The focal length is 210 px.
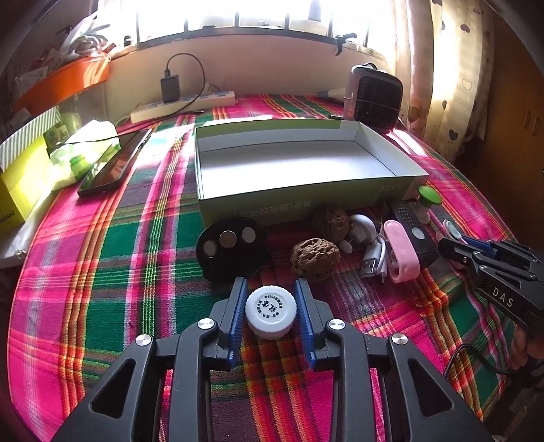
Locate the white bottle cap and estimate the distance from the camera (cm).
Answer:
(271, 312), 10.0 cm

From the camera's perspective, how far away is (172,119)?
0.358 m

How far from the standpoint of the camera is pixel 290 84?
512mm

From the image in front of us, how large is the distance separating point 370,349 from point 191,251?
0.425 ft

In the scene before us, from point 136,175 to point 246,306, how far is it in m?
0.214

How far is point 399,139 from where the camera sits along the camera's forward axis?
36.2 cm

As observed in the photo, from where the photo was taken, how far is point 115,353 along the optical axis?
87 mm

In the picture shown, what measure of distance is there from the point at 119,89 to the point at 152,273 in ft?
1.945

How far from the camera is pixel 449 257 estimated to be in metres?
0.144

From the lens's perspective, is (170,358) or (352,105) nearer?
(170,358)

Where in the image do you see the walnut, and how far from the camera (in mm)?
(315,258), 116 mm

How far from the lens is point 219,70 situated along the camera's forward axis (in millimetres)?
437

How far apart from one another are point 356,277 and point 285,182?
0.116 meters

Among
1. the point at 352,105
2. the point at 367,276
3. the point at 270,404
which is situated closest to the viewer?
the point at 270,404

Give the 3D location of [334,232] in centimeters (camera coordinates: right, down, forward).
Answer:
(4.3, 0.1, 14.1)

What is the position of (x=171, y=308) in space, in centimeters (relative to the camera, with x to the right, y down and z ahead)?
(-6.4, 4.9, 11.5)

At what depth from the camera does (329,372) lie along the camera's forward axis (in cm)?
9.5

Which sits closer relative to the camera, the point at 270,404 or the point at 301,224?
the point at 270,404

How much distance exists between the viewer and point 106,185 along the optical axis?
0.602 ft

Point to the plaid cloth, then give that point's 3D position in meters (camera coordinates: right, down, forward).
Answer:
(112, 258), at (-0.130, 0.022, 0.134)
